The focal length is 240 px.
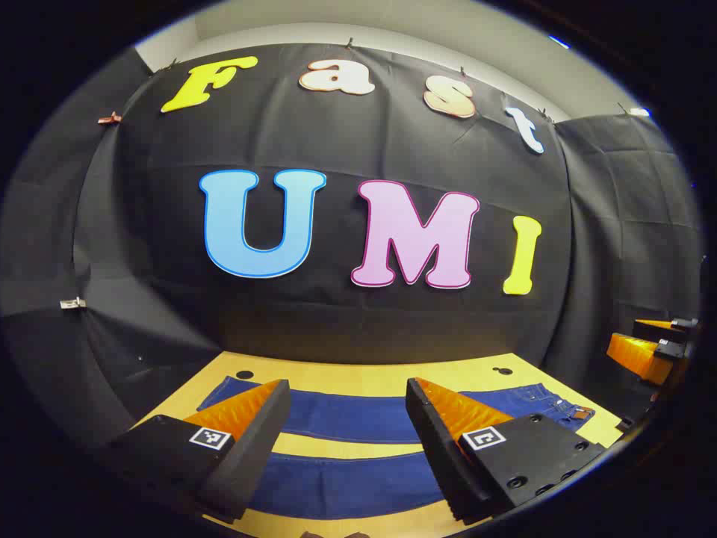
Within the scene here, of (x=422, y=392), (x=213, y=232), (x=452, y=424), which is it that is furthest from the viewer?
(x=213, y=232)

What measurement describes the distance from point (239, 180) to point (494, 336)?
45.02 inches

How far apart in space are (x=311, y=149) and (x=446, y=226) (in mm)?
526

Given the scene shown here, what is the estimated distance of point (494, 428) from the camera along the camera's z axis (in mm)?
65

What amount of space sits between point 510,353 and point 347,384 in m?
0.768

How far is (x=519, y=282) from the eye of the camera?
806 millimetres

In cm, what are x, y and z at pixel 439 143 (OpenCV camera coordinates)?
(29.9, -52.0, 72.5)

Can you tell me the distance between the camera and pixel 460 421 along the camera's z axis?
0.276ft

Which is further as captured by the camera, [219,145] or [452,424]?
[219,145]

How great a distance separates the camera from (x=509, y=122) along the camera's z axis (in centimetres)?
76.4

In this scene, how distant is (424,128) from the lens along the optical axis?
0.722 m

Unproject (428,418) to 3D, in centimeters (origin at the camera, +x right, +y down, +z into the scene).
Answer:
(3.6, 8.4, 9.4)

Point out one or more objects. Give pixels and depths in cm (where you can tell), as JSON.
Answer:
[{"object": "waist", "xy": [563, 407]}, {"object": "yellow wooden table", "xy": [380, 380], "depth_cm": 68.0}]

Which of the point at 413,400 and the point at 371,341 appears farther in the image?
the point at 371,341

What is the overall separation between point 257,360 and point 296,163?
76.8cm

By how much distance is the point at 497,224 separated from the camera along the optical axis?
2.561 ft

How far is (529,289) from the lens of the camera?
2.669ft

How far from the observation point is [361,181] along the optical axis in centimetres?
70.2
